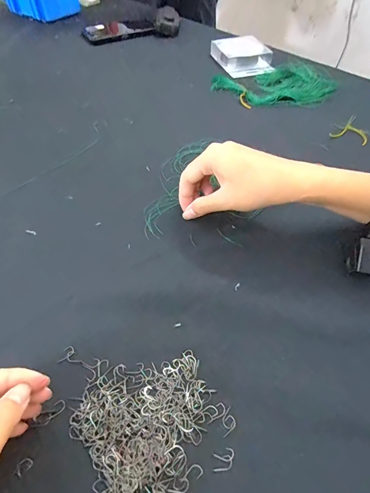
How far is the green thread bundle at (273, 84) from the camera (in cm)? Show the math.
Edge pixels: (211, 86), (336, 82)
Real size ≈ 20.5 cm
Size in pixels = √((336 - 211)² + (86 - 82)²) = 125 px
Focal length ≈ 310 px
Distance = focal length · real size / size in pixels = 310 · 20.5 / 125 = 50.8 cm
